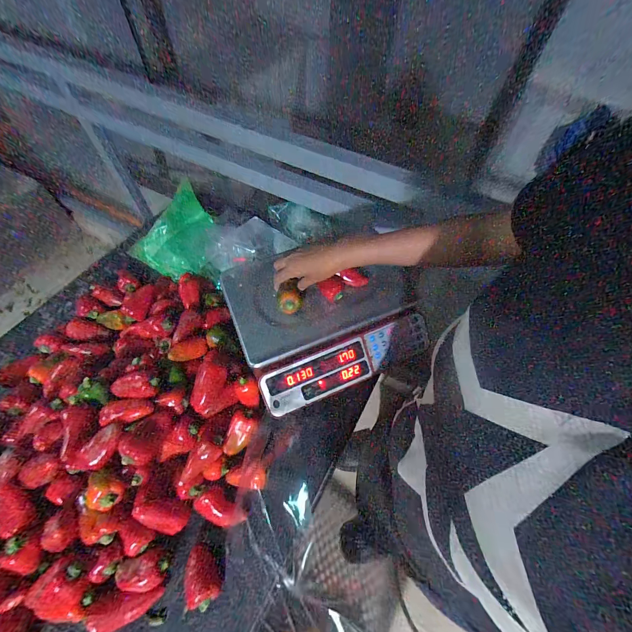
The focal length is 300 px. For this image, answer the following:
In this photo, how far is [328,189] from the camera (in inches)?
28.84

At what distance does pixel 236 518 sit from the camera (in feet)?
1.599

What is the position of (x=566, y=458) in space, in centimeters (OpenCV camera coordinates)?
(14.6, 8.3, 17.7)

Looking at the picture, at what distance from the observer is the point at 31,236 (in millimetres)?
1463

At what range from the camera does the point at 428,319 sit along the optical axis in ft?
1.908

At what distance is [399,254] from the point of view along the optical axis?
1.526ft

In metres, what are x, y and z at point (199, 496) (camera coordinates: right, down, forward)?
(-0.187, 0.287, 0.486)

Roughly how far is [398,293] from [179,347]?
43.3 centimetres

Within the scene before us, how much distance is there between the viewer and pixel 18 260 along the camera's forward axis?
145.3cm

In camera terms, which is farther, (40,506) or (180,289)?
(180,289)

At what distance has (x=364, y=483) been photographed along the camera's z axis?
1.755ft

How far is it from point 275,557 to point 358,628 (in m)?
0.157

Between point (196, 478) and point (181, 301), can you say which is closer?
point (196, 478)

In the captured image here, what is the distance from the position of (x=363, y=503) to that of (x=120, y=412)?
1.411 ft

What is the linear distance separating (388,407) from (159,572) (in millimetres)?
443

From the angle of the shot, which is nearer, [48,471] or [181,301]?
[48,471]

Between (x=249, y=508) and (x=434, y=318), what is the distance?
463mm

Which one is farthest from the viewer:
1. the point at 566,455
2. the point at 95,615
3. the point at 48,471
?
the point at 48,471

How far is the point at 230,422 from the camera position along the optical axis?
537 mm

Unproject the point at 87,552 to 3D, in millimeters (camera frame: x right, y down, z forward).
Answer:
(-318, 328, 423)

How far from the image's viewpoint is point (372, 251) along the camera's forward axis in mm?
474

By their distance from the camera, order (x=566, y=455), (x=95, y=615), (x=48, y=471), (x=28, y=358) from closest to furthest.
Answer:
1. (x=566, y=455)
2. (x=95, y=615)
3. (x=48, y=471)
4. (x=28, y=358)

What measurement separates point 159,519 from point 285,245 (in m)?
0.604
